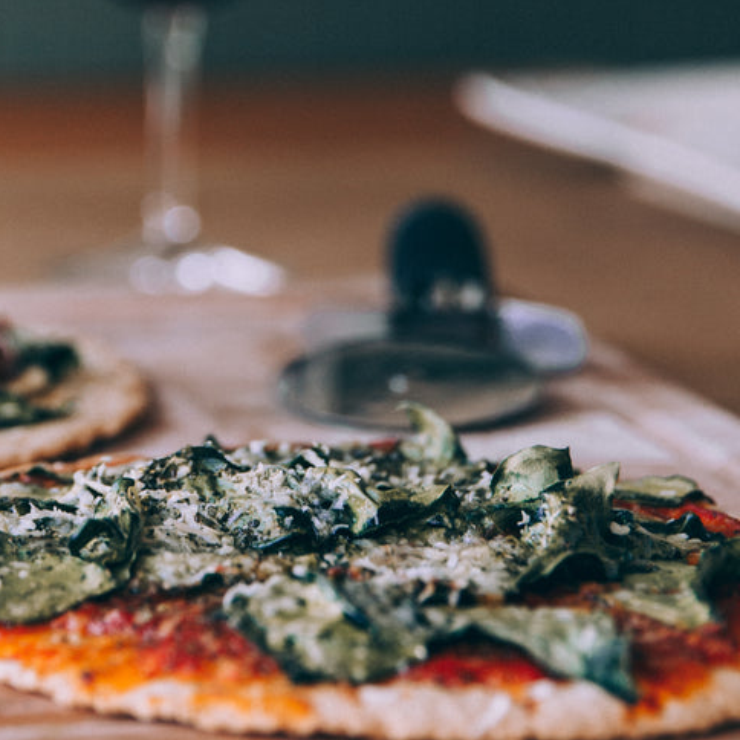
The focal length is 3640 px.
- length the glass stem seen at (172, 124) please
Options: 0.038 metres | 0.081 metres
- 0.081 metres
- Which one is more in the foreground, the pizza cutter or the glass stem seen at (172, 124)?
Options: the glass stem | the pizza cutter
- the pizza cutter
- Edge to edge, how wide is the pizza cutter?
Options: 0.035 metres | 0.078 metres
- 0.078 metres
